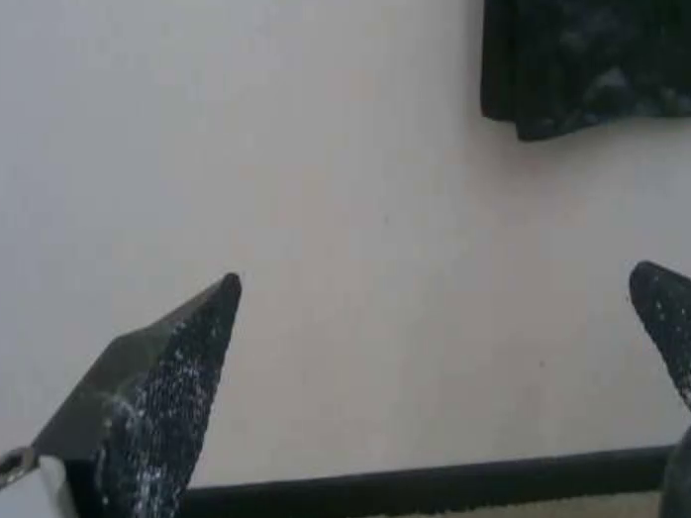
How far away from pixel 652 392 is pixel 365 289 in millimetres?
420

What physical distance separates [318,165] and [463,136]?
0.525ft

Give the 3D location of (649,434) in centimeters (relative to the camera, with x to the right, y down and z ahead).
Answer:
(44.1, 19.1, 65.5)

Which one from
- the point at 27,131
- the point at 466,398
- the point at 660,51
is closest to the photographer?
the point at 660,51

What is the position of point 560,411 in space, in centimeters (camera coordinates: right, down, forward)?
(29.9, 15.9, 64.1)

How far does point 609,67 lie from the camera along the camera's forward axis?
0.45 m

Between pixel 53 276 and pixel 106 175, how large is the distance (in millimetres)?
122

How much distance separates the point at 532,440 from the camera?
2.155 ft

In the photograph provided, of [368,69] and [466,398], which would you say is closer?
[368,69]

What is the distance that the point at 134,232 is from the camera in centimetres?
56.3

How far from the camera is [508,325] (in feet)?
1.94

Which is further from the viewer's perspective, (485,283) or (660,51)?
(485,283)

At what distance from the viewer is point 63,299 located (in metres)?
0.60

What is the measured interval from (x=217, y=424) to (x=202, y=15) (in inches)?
15.09

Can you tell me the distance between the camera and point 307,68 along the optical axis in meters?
0.49

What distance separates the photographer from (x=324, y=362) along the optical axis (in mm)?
619

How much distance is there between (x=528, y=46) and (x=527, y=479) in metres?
0.45

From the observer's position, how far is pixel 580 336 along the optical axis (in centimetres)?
59.8

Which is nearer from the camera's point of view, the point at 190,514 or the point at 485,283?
the point at 485,283

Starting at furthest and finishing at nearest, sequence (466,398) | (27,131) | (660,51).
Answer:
1. (466,398)
2. (27,131)
3. (660,51)

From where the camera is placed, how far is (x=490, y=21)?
43.3cm

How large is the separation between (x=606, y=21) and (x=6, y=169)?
623 mm

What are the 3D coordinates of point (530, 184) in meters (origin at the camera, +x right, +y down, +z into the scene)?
(0.210, -0.063, 0.524)
